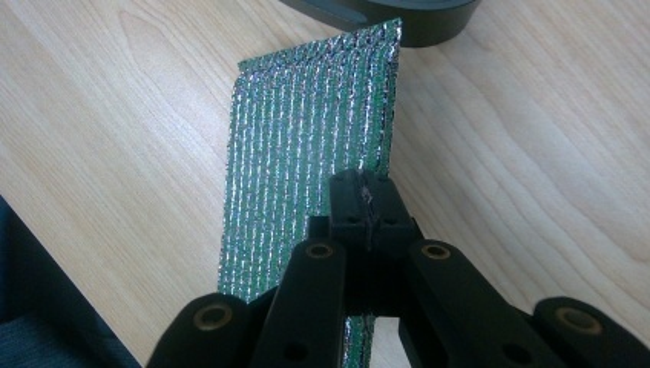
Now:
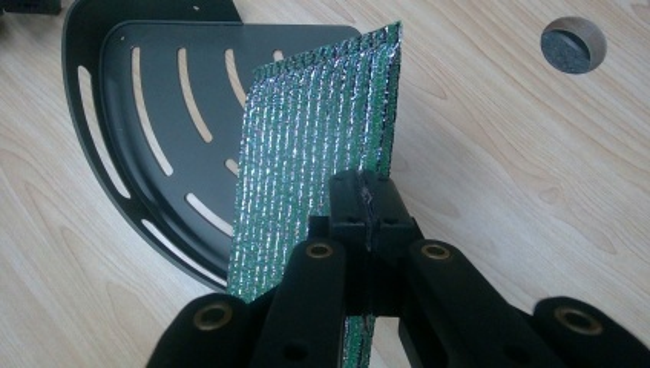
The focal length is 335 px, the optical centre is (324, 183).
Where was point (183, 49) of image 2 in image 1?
out of view
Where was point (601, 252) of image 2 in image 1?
out of view
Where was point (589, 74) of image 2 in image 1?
out of view
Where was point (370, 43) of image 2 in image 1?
moved
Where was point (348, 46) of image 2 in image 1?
moved
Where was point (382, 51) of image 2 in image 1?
moved
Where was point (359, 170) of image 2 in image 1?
moved
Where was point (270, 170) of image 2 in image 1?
moved
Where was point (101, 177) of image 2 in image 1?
out of view
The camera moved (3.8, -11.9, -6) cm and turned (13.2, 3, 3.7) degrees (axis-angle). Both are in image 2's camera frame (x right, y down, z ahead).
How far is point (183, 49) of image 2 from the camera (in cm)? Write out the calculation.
Match in image 1: out of view, so can't triangulate
Depth ≈ 27.8 cm
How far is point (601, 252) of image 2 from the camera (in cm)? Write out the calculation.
Match in image 1: out of view, so can't triangulate
Depth ≈ 23.6 cm
